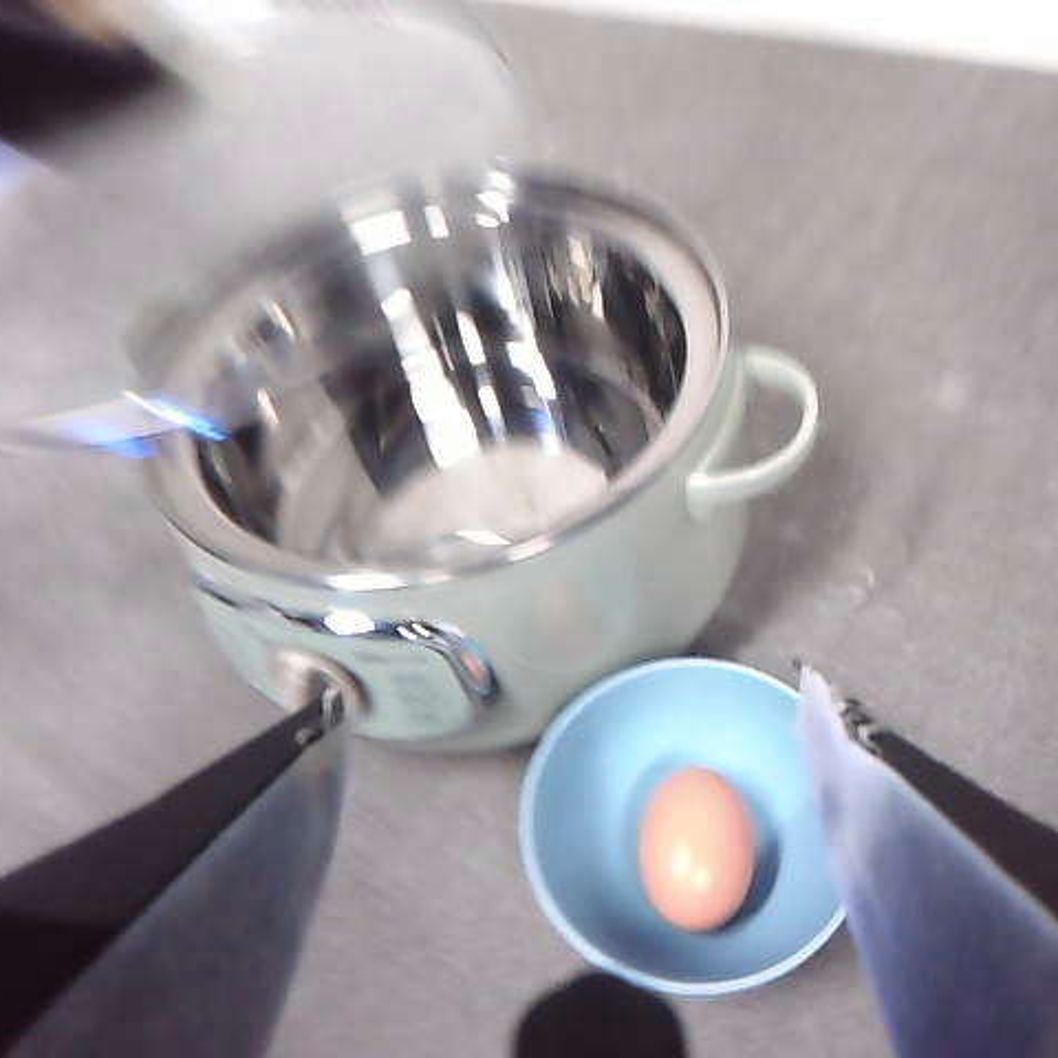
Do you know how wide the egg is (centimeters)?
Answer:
4.3
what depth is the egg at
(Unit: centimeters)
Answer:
35.1
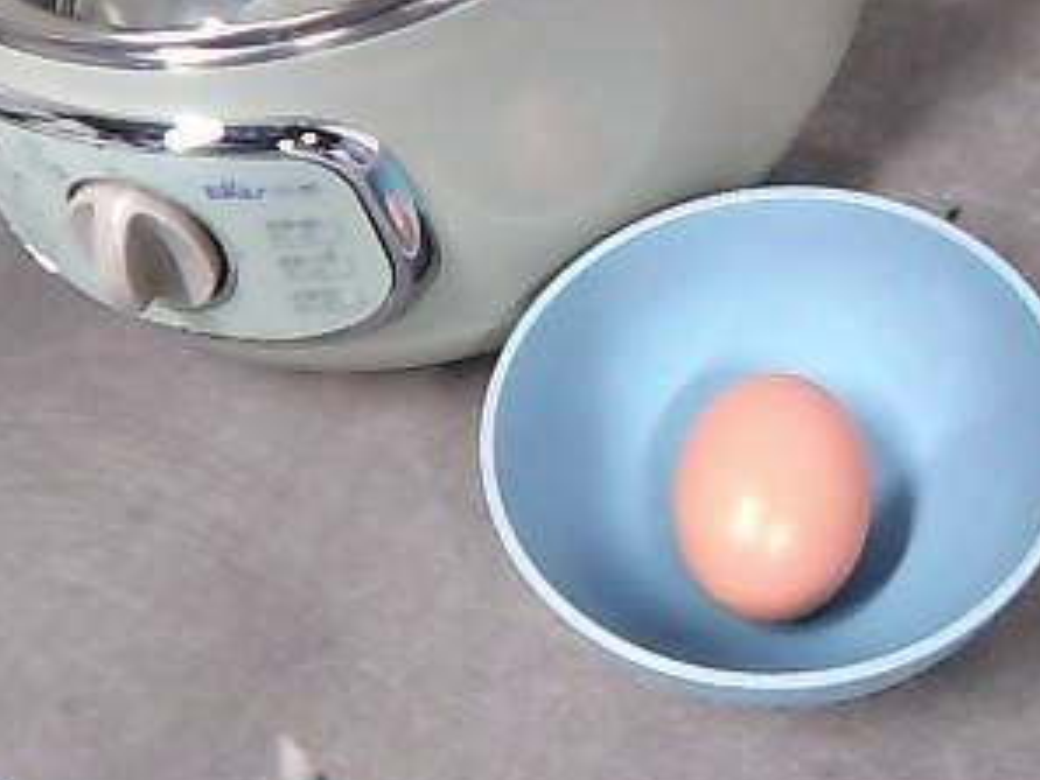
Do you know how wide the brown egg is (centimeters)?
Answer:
4.1
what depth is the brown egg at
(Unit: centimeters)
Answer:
34.0
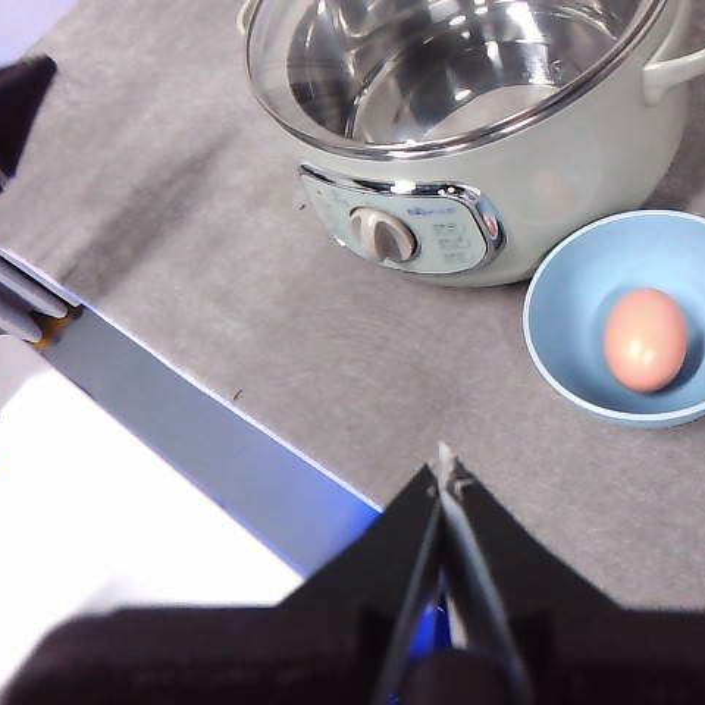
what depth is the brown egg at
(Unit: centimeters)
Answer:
34.0
